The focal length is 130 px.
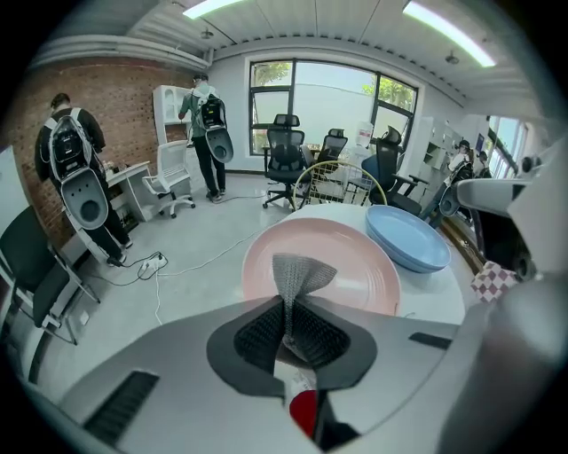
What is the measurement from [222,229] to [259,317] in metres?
1.42

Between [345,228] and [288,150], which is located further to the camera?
[288,150]

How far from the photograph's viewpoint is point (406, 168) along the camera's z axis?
2096mm

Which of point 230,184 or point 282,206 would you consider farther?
point 230,184

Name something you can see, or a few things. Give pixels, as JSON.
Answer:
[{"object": "cloth", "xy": [297, 275]}]

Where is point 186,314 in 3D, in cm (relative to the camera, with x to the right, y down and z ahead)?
(-62.6, 53.8, 64.9)

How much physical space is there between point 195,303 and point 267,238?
859 mm

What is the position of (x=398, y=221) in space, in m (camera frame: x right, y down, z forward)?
(0.342, -0.025, 0.341)

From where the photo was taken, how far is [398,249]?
8.34 inches

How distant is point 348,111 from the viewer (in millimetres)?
1982

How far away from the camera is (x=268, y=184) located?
7.811 ft

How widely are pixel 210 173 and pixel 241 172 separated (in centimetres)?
141.5

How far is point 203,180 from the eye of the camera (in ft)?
7.21

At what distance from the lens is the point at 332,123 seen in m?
2.20

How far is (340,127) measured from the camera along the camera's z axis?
2203 mm

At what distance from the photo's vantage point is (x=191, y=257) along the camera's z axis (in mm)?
1004

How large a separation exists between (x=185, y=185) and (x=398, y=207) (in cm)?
282.2

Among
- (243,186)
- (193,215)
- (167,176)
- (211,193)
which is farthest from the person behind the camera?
(243,186)
